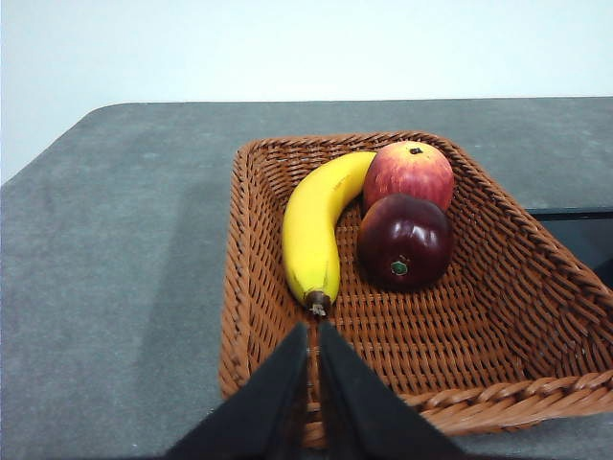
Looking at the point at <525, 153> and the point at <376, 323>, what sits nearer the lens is the point at <376, 323>.
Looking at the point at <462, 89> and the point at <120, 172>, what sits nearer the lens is the point at <120, 172>.
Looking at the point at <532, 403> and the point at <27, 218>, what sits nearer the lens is the point at <532, 403>.
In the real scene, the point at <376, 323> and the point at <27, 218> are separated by 13 inches, point to point.
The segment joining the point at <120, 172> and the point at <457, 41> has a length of 21 inches.
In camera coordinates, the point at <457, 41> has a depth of 27 inches.
